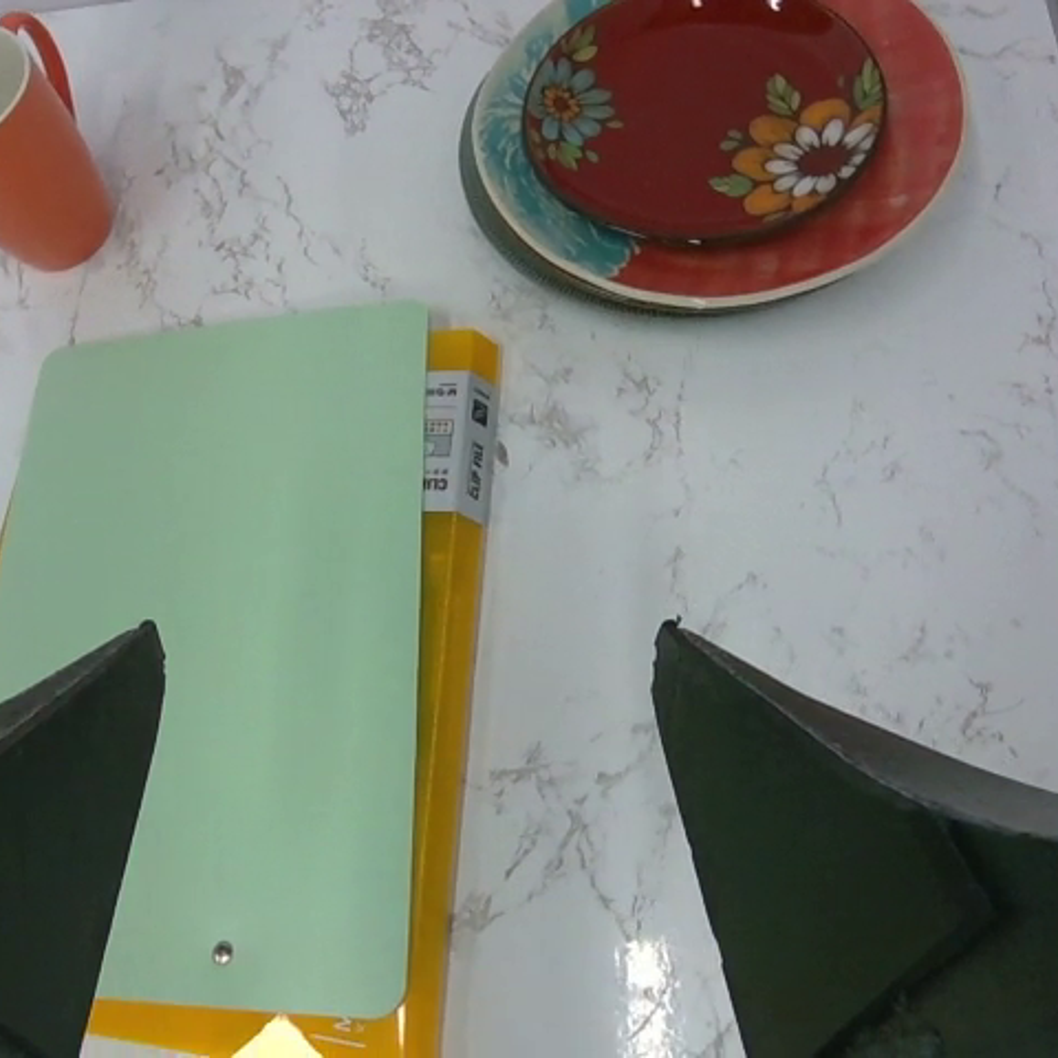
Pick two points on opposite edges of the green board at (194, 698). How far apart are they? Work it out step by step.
Physical span ≈ 30.7 cm
Edge pixels: (185, 1003), (206, 329)
Span in the image = √((206 - 185)² + (1003 - 329)²) = 674 px
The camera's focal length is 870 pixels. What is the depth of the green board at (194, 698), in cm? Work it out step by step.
Distance = focal length × physical span / span in the image = 870 × 30.7 / 674 = 39.6 cm
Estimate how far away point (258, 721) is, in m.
0.357
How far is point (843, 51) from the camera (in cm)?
39.4
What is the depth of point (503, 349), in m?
0.420
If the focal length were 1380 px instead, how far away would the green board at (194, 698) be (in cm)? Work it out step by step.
Distance = focal length × physical span / span in the image = 1380 × 30.7 / 674 = 62.9 cm
